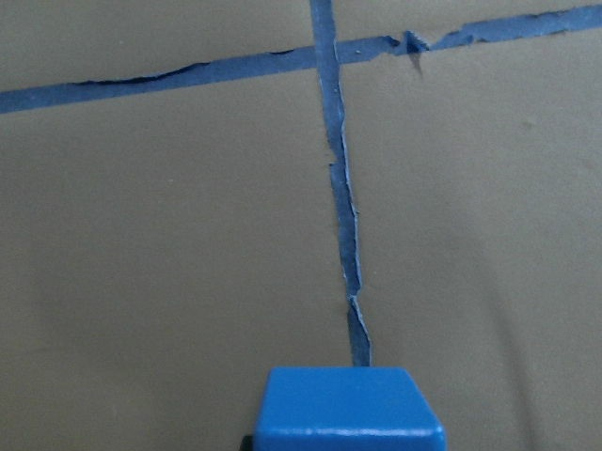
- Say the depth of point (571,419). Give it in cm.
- It's roughly 17.9 cm from the lens.
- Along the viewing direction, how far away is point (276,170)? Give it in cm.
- 19.1 cm from the camera.
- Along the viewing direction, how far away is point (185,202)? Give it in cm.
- Looks like 19.3 cm.
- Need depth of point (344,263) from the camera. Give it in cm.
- I'd say 18.8 cm.
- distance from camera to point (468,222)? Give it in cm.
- Close to 18.5 cm.
